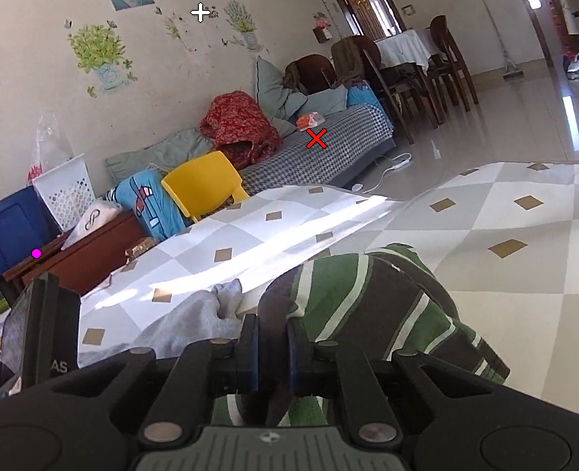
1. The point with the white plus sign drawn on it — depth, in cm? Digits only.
211
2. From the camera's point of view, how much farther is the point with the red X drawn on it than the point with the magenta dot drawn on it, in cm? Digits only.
81
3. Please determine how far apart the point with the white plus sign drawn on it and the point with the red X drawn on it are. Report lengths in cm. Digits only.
132
